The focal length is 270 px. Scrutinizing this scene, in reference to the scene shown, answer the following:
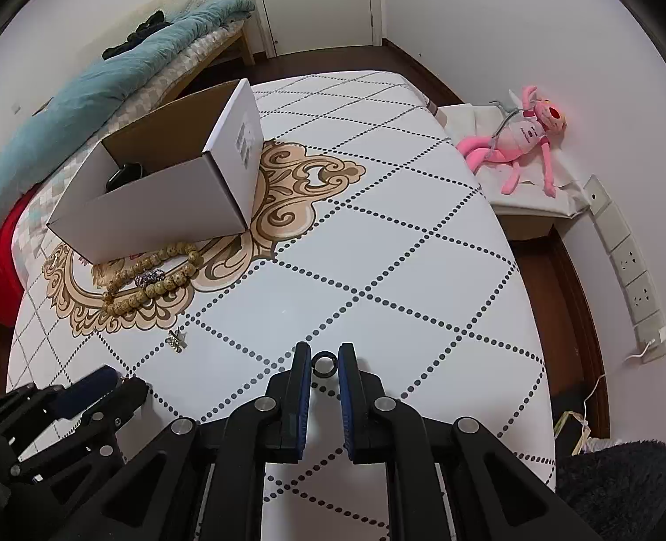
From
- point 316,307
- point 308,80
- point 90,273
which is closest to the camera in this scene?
point 316,307

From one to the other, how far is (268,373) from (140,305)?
0.375 feet

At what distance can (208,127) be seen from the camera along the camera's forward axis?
0.21 m

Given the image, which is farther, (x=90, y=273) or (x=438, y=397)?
(x=90, y=273)

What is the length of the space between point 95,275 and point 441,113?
1.772 ft

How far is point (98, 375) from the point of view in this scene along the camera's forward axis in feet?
0.37

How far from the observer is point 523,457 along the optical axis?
0.09 metres

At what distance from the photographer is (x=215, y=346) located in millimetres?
144

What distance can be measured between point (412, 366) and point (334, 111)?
0.839ft

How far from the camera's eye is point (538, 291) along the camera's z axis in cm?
58.3

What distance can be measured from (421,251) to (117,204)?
201 millimetres

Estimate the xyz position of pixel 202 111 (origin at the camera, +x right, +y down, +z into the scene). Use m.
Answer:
(-0.116, -0.146, 0.195)

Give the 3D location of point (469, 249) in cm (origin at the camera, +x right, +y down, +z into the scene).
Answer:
(8.9, -1.4, 16.1)

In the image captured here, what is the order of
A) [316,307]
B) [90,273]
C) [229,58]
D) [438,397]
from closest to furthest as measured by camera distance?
[438,397]
[316,307]
[90,273]
[229,58]

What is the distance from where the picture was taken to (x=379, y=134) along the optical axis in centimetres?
22.7

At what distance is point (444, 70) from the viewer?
0.97 m

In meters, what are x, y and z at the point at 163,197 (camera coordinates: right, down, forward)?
(-0.104, -0.046, 0.139)

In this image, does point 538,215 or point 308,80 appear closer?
point 308,80

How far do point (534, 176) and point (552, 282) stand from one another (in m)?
0.30

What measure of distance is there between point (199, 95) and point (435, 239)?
8.94 inches

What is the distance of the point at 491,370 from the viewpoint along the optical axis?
0.404 feet

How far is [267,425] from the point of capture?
0.07 meters

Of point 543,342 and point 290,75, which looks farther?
point 290,75
